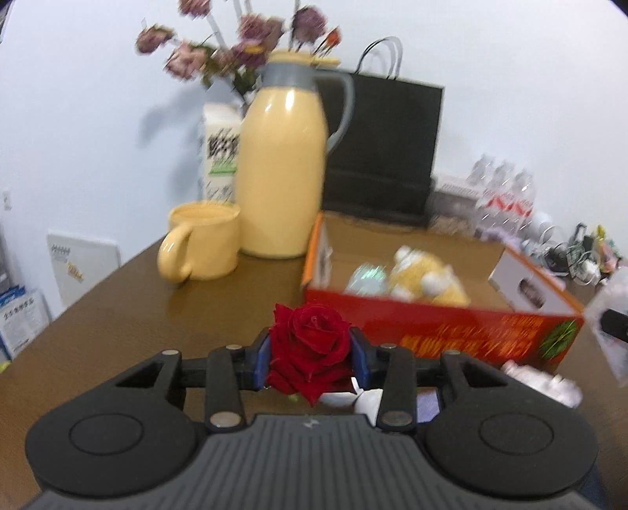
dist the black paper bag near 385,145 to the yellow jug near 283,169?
8.9in
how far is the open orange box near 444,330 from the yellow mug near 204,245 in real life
10.8in
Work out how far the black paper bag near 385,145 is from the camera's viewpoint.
19.6in
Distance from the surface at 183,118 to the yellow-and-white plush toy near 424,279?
26.0in
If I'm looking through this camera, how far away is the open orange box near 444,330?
9.0in
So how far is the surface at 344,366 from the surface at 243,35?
18.6in
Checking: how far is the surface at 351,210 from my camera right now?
21.6in
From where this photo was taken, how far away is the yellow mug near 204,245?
13.1in
